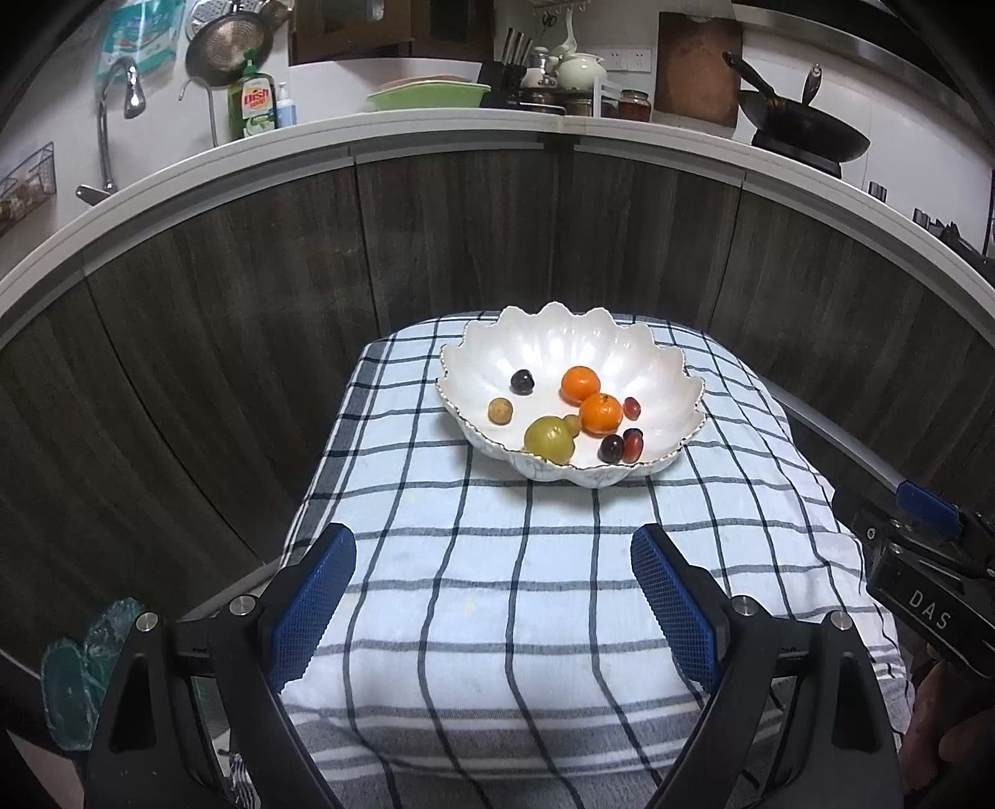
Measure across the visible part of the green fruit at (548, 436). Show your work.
Real size ≈ 4.5 cm
Edge pixels: (528, 428), (574, 447)
Apparent size = √((574 - 528)² + (447 - 428)²) = 50 px
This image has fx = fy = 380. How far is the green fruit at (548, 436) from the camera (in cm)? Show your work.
Distance from the camera = focal length · real size / apparent size = 380 · 4.5 / 50 = 34.2 cm
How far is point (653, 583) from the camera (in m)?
0.093
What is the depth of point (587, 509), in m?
0.337
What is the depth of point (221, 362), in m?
0.433
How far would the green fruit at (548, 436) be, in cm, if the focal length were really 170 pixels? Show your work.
Distance from the camera = focal length · real size / apparent size = 170 · 4.5 / 50 = 15.3 cm
